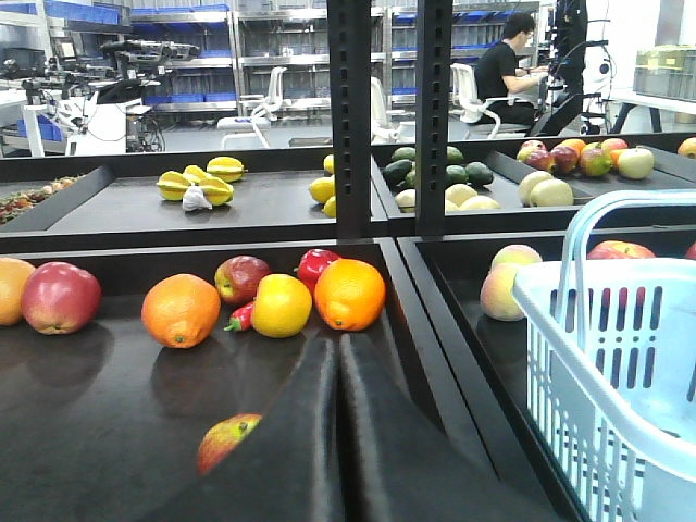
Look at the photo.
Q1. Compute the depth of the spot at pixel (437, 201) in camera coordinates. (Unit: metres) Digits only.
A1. 0.838

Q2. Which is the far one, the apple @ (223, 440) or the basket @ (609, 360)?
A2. basket

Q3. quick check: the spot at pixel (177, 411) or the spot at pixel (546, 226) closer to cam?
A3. spot at pixel (177, 411)

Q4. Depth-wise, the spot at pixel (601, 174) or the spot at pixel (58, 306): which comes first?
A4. spot at pixel (58, 306)

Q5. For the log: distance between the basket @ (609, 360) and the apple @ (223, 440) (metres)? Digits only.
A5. 0.377

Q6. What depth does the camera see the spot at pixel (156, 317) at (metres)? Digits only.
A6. 0.651

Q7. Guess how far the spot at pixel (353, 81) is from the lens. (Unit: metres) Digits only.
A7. 0.774

